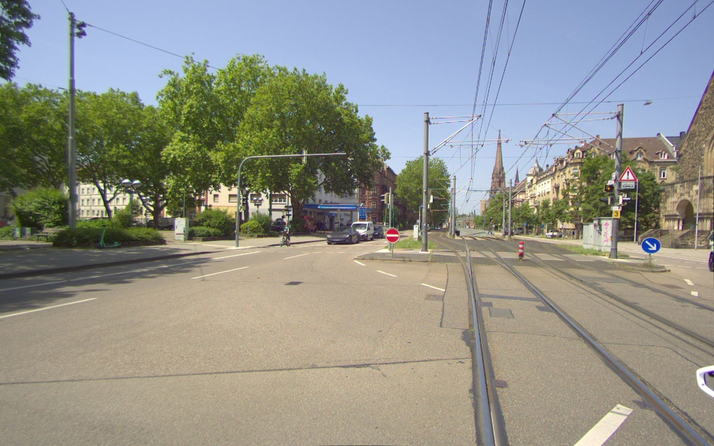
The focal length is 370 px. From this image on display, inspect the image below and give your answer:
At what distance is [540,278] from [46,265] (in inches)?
623

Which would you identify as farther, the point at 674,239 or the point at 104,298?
the point at 674,239

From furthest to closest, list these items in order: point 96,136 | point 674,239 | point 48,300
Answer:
point 96,136 > point 674,239 > point 48,300

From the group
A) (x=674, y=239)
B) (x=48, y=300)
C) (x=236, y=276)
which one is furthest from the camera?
(x=674, y=239)

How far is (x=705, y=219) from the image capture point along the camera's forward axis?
3594 centimetres

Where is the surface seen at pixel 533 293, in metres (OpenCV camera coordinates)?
(3.96, 1.49, 8.34)

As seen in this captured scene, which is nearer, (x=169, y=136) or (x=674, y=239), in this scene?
(x=674, y=239)

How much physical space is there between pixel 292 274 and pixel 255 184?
2957 cm

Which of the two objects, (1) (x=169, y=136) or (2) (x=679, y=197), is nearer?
(2) (x=679, y=197)

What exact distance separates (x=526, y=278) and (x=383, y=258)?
6.24m

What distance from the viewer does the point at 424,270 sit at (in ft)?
39.3

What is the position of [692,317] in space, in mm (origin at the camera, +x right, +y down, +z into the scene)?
(5655, 1503, 6214)

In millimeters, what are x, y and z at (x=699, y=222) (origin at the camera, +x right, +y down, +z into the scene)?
(33733, -354, 36360)

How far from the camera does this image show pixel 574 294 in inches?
315

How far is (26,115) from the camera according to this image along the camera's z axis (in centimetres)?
4099

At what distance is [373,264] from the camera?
13630 millimetres

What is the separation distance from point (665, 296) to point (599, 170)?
55101mm

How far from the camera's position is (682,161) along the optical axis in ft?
146

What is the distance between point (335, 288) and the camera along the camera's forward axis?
863 centimetres

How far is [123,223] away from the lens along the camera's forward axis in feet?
70.5

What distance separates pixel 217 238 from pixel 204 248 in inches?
281

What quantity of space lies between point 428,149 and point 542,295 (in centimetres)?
1302

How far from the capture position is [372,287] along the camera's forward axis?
8.84 metres
